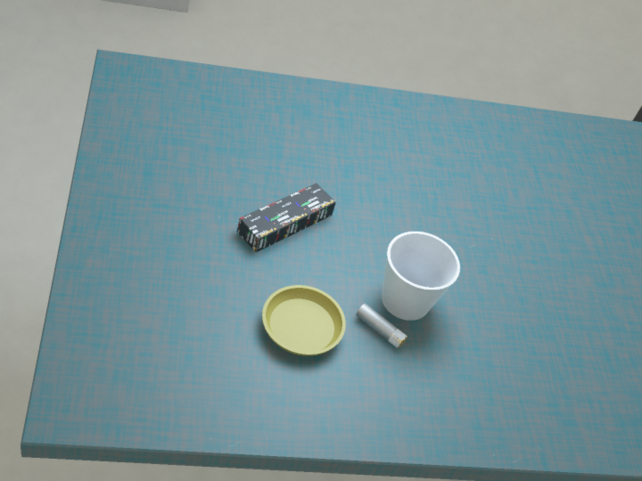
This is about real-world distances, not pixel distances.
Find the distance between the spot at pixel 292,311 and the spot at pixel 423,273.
17.7 cm
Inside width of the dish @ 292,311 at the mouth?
9.1 cm
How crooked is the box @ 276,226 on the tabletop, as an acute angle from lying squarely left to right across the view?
40 deg
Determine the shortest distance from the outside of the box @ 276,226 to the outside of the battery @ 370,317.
13.9 cm
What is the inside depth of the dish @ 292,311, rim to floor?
1.3 cm
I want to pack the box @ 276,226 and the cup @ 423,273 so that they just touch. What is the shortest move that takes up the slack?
11.9 cm
